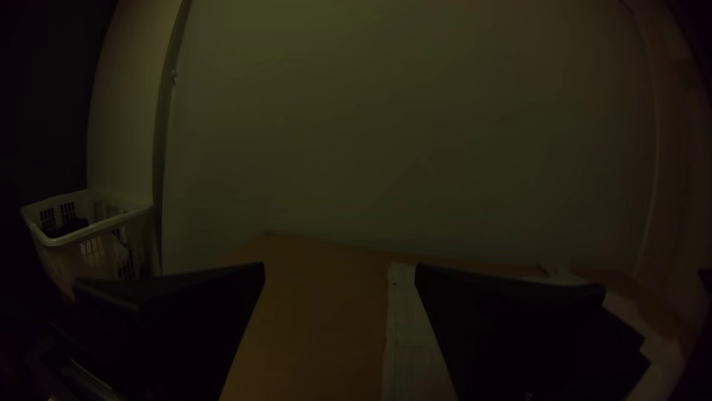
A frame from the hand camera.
Question: what depth is the point at (x=377, y=393) at
Tell me briefly.
Answer: 18.1 centimeters or so.

Question: Looking at this photo, what's the depth of the point at (x=378, y=340)? Tell me briefly.
Answer: Close to 25.5 centimeters.

Question: Quick one: how much further out is the point at (x=176, y=185) than the point at (x=478, y=56)? Tell me briefly.
Answer: Roughly 15.8 centimeters.

Question: camera-to-point at (x=167, y=38) minus camera-to-point at (x=256, y=364)? Tell me briefly.
Answer: The point at (x=167, y=38) is 35.3 centimeters farther back.

Question: distance camera the point at (x=456, y=14)
Tell me briefly.
Answer: The depth is 46.2 centimeters.

